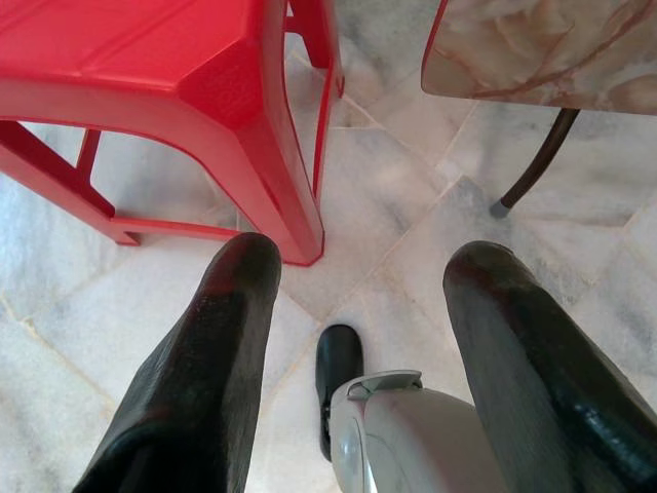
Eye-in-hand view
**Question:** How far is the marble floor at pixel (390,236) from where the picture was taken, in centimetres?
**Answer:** Approx. 67.7 centimetres

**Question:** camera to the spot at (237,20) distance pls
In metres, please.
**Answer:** Approx. 0.234 metres

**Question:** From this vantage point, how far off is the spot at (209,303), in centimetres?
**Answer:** Approx. 6.9 centimetres

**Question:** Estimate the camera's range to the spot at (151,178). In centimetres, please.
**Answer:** Approx. 68.9 centimetres

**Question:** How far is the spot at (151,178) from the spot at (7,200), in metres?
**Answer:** Approx. 0.239 metres

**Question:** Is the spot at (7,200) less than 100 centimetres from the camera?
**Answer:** Yep

